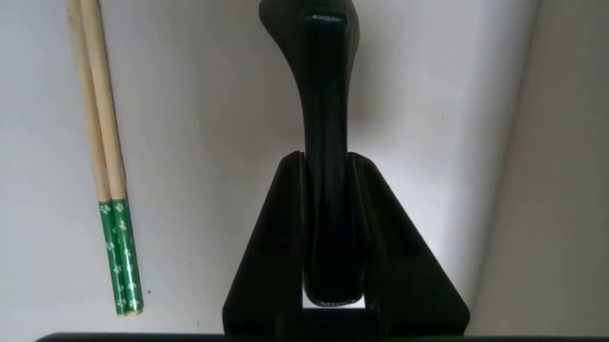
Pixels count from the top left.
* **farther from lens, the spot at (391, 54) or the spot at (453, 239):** The spot at (453, 239)
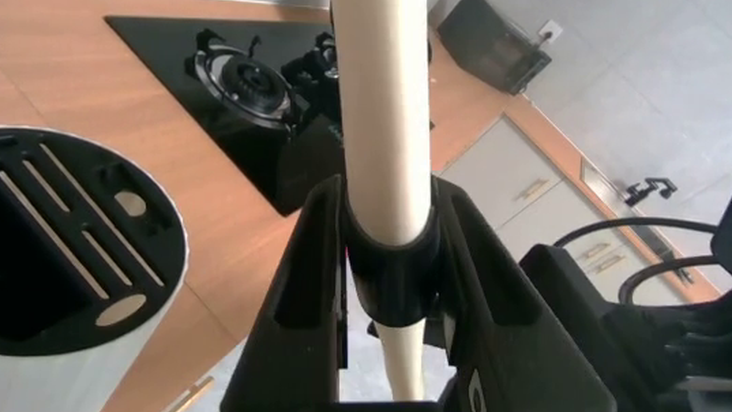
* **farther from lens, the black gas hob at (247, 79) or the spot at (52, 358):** The black gas hob at (247, 79)
